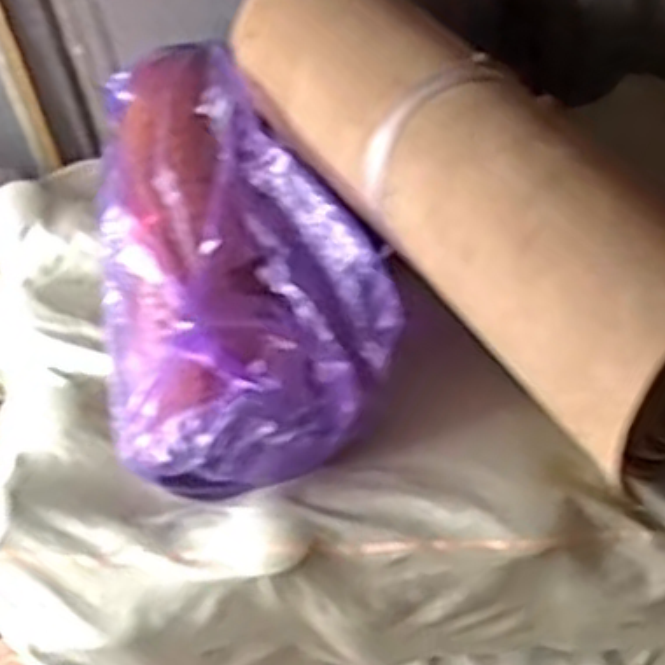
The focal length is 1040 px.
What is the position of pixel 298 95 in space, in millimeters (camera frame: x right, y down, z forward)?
(-36, -284, 1310)

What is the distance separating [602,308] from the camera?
3.255ft

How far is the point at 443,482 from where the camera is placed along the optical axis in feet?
3.644

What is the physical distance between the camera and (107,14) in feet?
4.964

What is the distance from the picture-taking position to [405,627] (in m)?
1.146

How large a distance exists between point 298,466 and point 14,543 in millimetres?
299

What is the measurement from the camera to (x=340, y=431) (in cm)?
109.1

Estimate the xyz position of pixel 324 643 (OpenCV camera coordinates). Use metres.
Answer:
(-0.008, 0.356, 1.185)

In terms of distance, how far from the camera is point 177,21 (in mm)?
1519

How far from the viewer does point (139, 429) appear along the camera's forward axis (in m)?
1.076

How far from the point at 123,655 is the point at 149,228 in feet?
1.577

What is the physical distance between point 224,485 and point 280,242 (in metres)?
0.295

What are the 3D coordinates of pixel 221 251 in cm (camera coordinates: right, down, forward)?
(-12.2, -9.0, 123.4)

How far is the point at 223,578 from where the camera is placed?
107.8 centimetres

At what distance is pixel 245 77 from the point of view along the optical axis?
1.380m
